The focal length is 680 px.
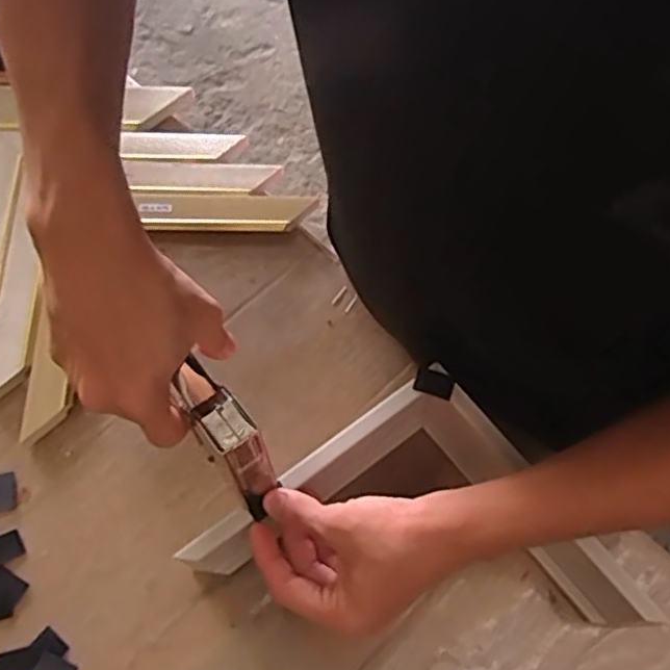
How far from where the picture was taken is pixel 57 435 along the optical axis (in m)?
0.46

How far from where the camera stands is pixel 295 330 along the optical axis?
1.696ft

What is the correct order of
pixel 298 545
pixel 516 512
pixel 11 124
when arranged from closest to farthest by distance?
pixel 516 512
pixel 298 545
pixel 11 124

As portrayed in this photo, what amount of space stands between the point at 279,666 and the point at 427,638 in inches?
3.74

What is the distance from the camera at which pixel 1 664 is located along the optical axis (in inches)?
15.93

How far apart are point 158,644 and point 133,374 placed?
19.3 centimetres

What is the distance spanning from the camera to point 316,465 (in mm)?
412

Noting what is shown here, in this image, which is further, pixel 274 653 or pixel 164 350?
pixel 274 653

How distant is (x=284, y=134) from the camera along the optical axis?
164.6cm

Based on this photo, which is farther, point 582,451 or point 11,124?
point 11,124

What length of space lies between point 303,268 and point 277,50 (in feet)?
4.42

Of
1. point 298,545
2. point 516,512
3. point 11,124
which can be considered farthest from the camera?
point 11,124

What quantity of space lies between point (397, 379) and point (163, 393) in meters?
0.20

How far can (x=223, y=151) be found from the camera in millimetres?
571

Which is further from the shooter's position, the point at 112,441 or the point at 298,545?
the point at 112,441

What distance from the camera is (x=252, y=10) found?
5.920ft

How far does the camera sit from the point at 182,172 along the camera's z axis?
0.56 m

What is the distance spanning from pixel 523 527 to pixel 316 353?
0.737ft

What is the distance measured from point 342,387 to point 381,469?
0.07 meters

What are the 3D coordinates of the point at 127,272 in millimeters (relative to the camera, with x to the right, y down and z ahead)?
(-99, -30, 325)

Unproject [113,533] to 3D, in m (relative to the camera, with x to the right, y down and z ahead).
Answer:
(-0.148, 0.133, 0.448)

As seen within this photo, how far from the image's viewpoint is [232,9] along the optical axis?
1.78 metres

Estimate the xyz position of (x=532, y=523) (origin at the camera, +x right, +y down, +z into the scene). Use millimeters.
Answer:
(97, 93, 330)
